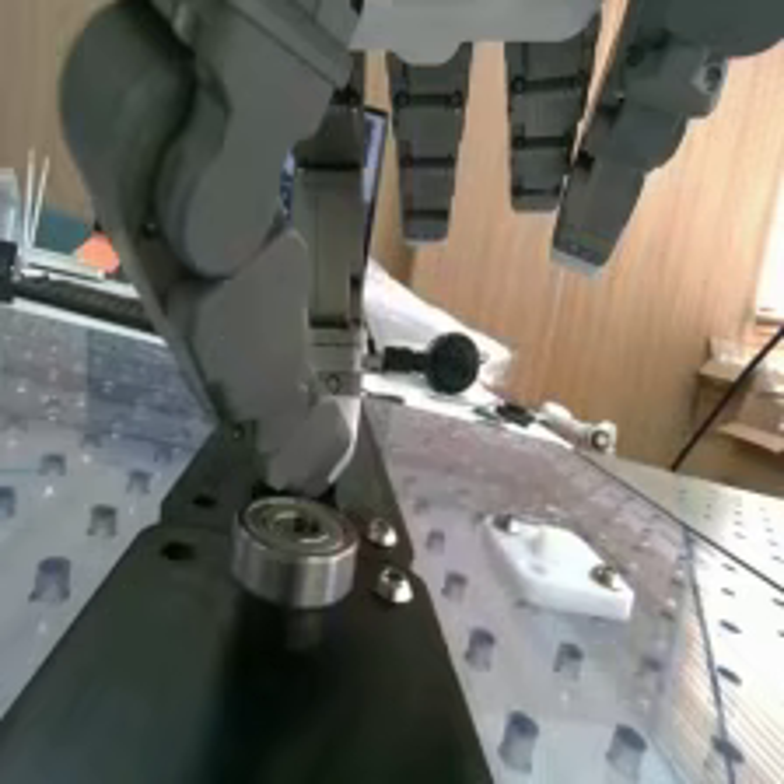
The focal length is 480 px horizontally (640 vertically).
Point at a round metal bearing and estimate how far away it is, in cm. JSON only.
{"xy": [295, 558], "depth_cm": 8.3}
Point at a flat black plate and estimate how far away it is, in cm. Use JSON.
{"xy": [229, 701], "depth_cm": 7.3}
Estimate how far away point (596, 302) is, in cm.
284.0
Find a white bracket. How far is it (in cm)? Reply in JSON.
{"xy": [565, 572], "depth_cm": 15.2}
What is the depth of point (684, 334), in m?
2.994
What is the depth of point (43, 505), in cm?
12.5
